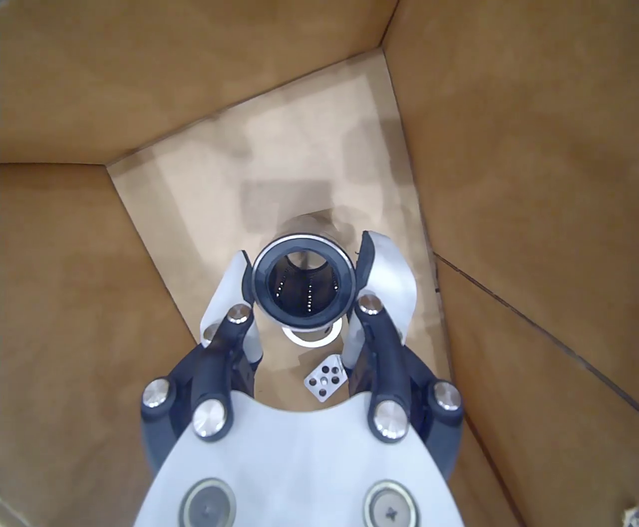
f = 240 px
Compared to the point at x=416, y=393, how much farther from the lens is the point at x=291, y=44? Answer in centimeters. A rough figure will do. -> 4 centimetres
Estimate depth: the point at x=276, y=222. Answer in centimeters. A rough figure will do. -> 18 centimetres
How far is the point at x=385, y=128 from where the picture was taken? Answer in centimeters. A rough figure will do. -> 16 centimetres
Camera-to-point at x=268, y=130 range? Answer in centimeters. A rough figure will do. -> 16 centimetres
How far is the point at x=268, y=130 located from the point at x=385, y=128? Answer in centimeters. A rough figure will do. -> 8 centimetres
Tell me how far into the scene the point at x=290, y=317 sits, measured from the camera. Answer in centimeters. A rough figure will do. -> 11 centimetres
